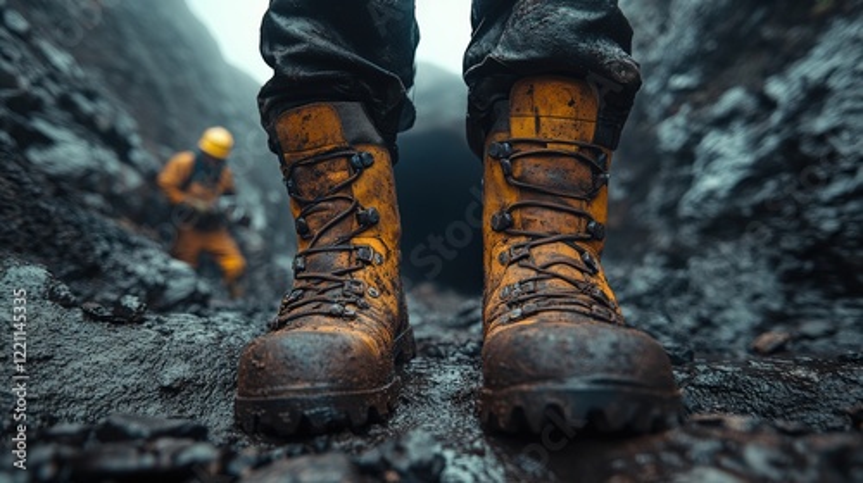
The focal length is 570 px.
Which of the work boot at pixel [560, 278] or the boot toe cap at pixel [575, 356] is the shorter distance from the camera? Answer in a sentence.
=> The closer one is the boot toe cap.
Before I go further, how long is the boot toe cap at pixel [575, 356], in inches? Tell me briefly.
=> About 4 inches, I think.
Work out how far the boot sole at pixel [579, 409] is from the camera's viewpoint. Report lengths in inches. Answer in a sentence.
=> I'd estimate 12 inches.
